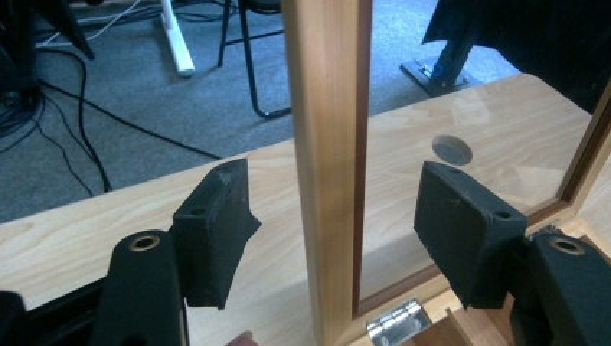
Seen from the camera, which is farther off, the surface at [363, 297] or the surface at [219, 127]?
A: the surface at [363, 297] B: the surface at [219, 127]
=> B
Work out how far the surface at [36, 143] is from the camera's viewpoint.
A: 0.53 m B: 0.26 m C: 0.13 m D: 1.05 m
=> D
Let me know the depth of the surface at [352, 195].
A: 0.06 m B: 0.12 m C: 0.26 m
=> B
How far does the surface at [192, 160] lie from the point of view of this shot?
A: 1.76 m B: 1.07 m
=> B
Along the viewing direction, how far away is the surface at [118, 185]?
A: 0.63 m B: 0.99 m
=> B
